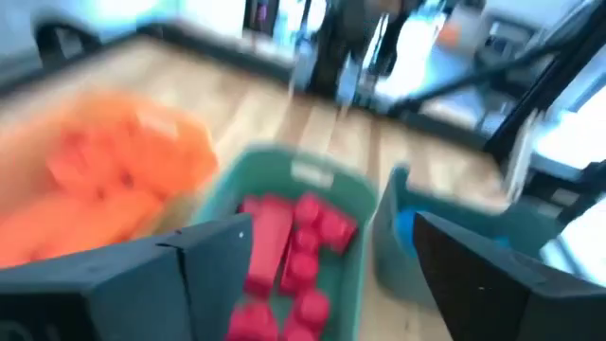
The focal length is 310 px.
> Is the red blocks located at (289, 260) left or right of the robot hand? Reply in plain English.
From what I can see, left.
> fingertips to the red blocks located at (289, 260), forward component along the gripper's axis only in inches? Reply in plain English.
Something like 6 inches.
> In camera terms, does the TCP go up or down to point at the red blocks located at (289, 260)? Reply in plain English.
That's a move down.
